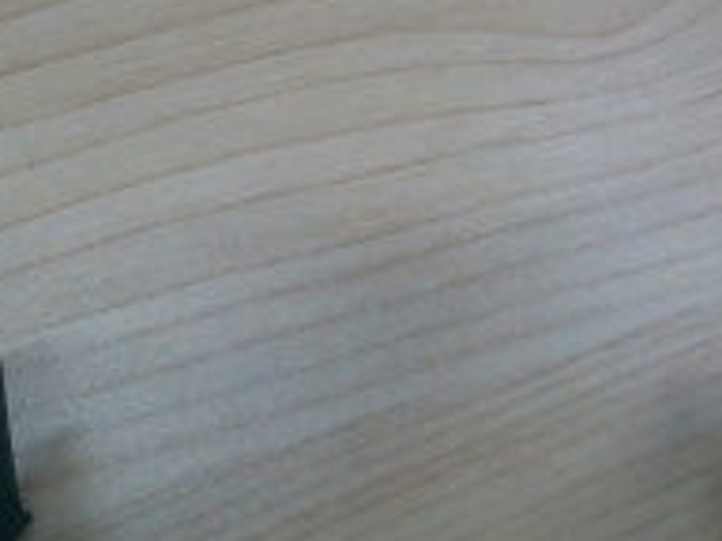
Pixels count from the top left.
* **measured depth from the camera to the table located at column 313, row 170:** 116 mm
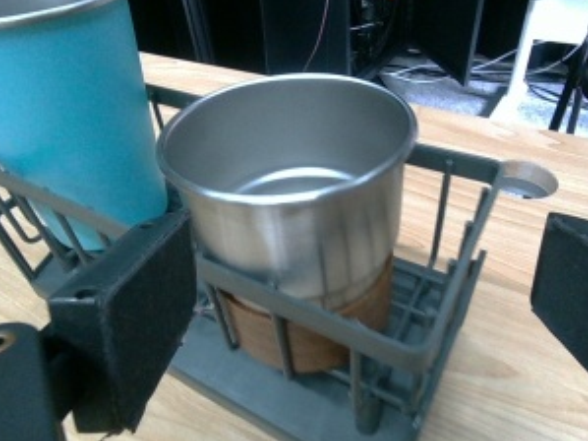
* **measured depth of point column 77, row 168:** 183 mm
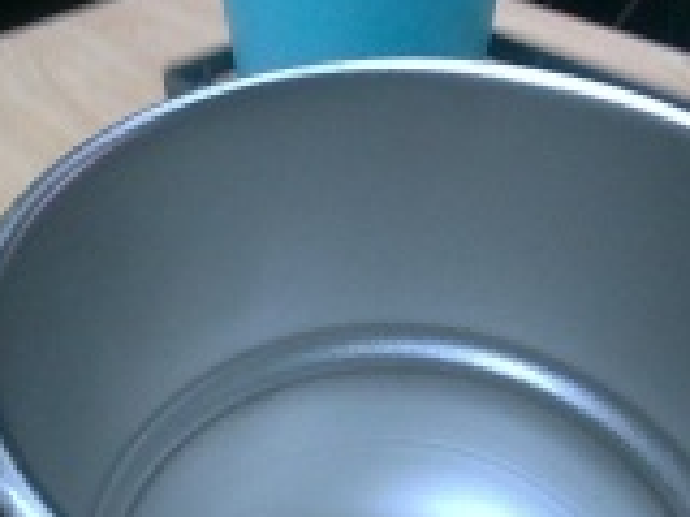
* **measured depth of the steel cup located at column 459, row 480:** 130 mm
